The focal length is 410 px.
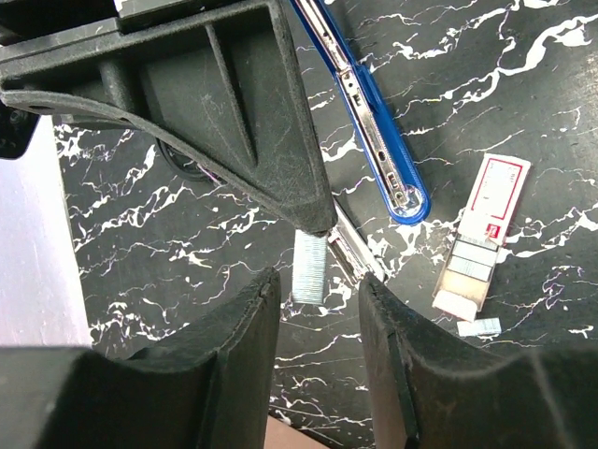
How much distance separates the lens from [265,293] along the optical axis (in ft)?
0.38

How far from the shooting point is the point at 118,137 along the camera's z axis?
0.54 meters

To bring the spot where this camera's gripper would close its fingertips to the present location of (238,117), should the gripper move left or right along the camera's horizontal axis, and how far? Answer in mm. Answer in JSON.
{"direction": "left", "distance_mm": 28}

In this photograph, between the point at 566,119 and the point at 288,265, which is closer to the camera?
the point at 566,119

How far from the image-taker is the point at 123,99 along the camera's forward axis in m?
0.14

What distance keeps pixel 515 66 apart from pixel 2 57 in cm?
32.9

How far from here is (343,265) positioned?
1.233ft

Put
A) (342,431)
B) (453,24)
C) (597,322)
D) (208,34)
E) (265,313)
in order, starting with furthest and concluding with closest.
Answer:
(342,431), (453,24), (597,322), (208,34), (265,313)

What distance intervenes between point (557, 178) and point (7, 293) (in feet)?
2.03

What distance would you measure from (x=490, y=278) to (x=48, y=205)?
0.58 m

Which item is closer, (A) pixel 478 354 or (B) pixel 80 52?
(A) pixel 478 354

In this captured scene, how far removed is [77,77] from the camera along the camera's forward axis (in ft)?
0.47

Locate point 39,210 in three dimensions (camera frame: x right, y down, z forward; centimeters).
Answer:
(-36.1, -2.0, 58.4)

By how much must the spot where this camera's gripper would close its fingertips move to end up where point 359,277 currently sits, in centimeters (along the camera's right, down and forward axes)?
(4.9, 2.9, 21.9)

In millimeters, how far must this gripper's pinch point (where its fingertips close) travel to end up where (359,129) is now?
224

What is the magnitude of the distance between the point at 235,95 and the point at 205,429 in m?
0.11

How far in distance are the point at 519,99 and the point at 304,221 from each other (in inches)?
10.10

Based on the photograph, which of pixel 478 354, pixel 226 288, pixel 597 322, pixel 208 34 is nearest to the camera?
pixel 478 354

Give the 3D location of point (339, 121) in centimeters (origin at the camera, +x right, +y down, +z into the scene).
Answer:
(4.0, -9.9, 38.6)

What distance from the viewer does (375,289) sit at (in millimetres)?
119

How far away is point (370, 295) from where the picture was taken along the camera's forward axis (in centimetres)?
11.5

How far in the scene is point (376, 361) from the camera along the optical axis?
9.6 centimetres

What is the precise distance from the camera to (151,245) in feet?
1.67

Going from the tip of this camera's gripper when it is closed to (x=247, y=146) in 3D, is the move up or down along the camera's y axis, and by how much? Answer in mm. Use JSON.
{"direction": "up", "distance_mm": 47}

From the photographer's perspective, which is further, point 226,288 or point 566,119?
point 226,288

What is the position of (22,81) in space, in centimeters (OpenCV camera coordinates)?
(-9.2, -4.7, 14.0)

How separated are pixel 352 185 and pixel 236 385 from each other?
1.042ft
